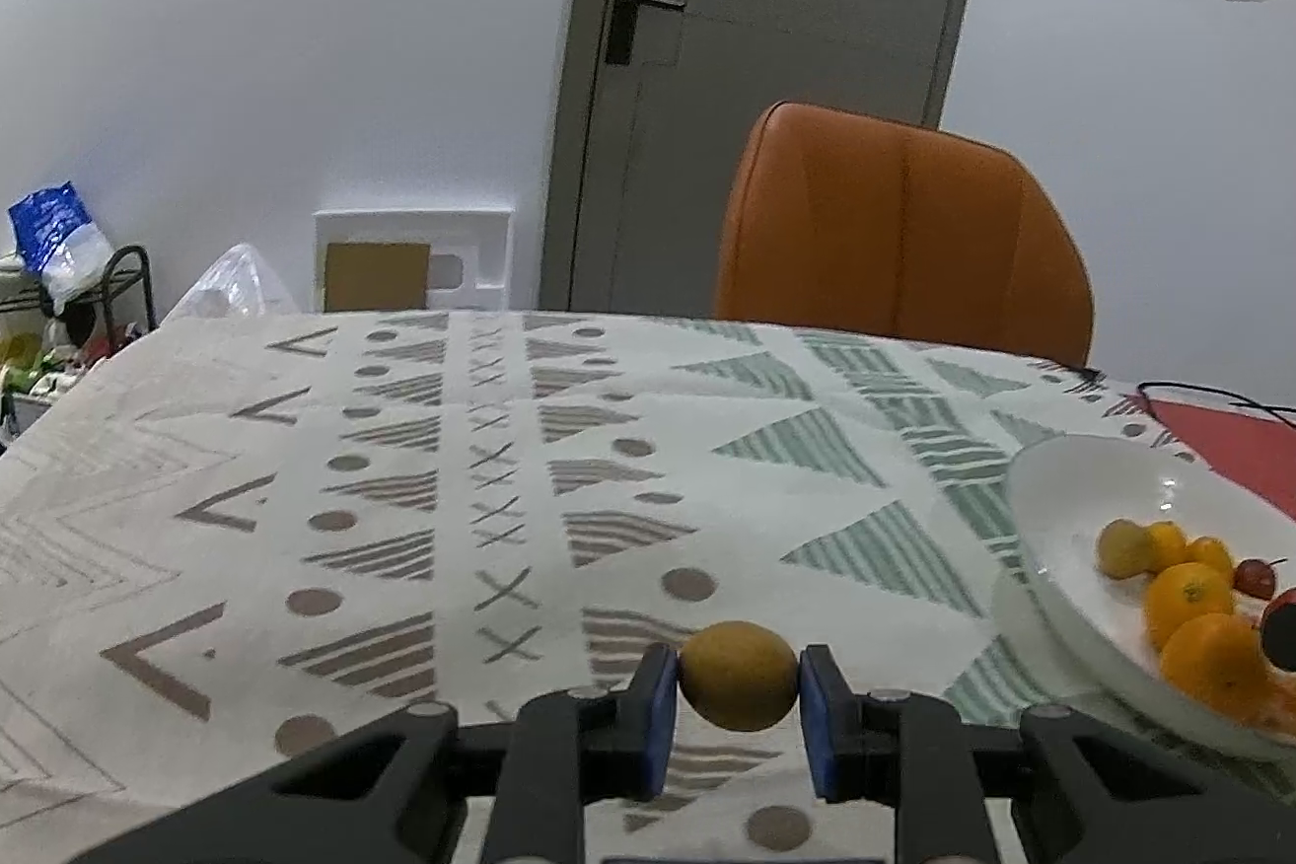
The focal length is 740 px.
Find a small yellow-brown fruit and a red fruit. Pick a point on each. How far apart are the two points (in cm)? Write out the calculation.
Small yellow-brown fruit: at (740, 668), depth ~ 13.5 cm
Red fruit: at (1255, 575), depth ~ 28.8 cm
Difference in the image plane ~ 24.6 cm
Depth difference = 28.8 - 13.5 = 15.3 cm
Total distance = sqrt(difference in the image plane**2 + depth difference**2) = sqrt(24.6**2 + 15.3**2) = 29.0 cm
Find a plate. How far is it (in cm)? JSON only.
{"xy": [1069, 485], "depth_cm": 31.7}
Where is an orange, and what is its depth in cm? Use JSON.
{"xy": [1184, 593], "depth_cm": 24.3}
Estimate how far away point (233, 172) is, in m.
1.247
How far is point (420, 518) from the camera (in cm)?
25.4
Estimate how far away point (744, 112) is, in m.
1.501
